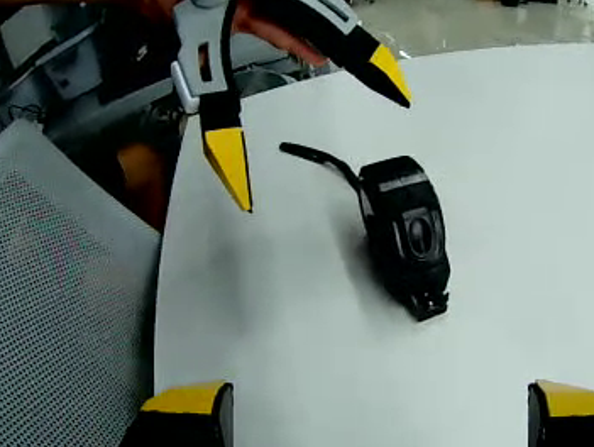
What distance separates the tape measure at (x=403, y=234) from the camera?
21.8 centimeters
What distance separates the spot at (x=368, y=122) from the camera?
43.1 centimeters
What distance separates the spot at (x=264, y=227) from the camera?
34.2 centimeters
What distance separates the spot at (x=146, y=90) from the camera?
97.3 centimeters
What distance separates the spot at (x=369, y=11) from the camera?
369.8 centimeters
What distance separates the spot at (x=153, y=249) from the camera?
37.1 centimeters
